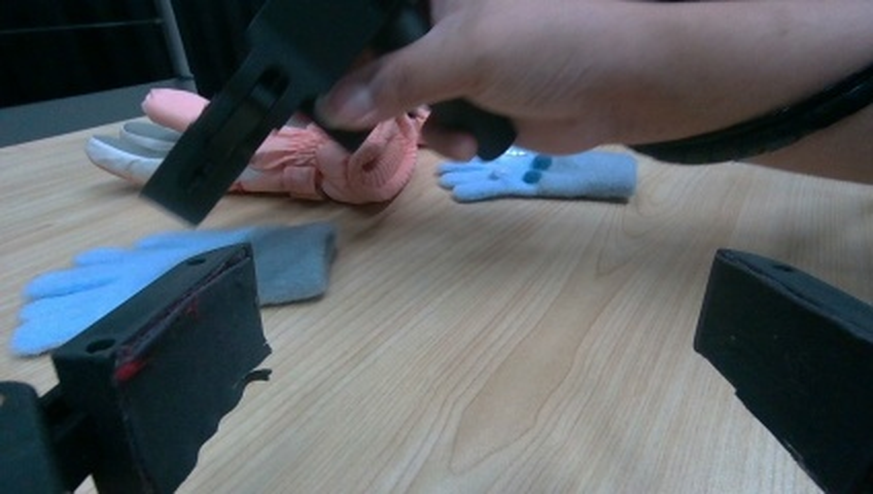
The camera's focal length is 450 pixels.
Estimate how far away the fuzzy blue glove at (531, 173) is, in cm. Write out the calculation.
Physical size ~ 13.1 cm
Endpoints: (439, 175), (635, 172)
Apparent size = sqrt((635 - 439)**2 + (175 - 172)**2) = 196 px
Distance = focal length * physical size / apparent size = 450 * 13.1 / 196 = 30.1 cm
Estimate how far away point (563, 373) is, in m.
0.17
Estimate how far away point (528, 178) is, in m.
0.30
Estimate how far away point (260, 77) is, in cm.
14.0
